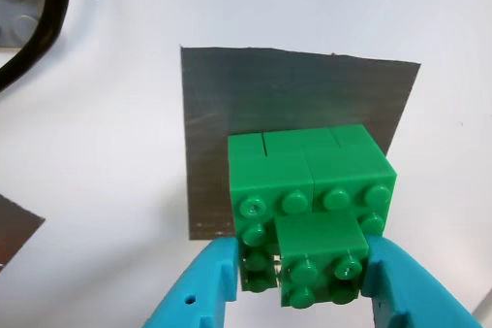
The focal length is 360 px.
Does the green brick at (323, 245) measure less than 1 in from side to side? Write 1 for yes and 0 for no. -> 1
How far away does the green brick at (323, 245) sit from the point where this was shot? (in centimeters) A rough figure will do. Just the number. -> 6
